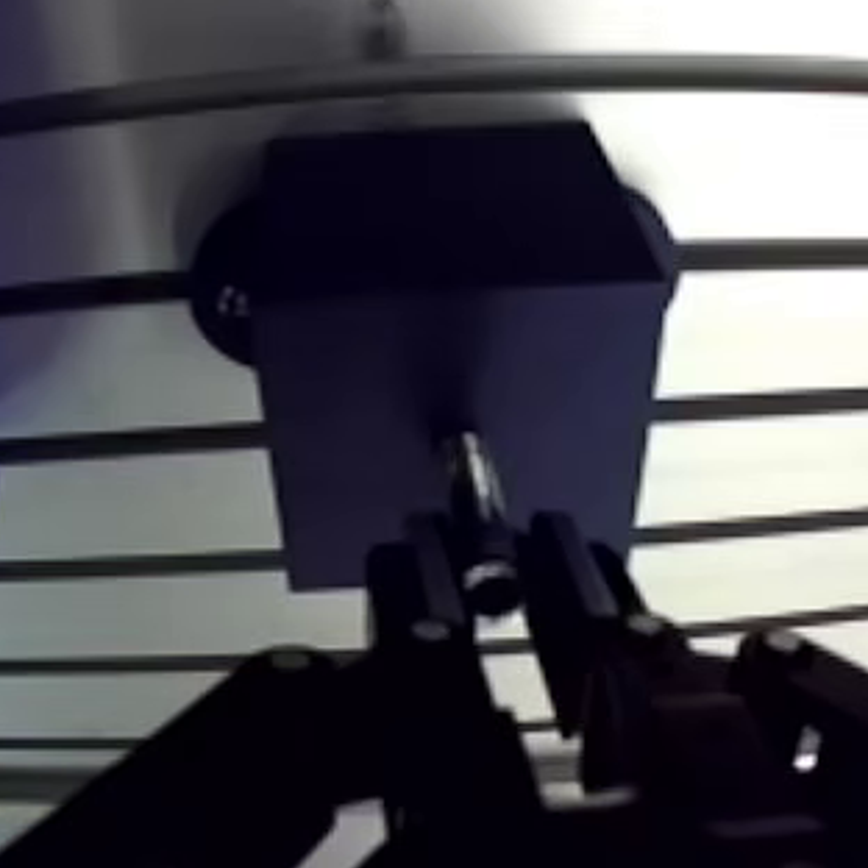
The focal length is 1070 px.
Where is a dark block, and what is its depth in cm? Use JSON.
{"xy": [440, 307], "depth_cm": 18.3}
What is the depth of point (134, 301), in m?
0.268
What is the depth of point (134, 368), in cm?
28.0
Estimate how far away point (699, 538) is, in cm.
32.1
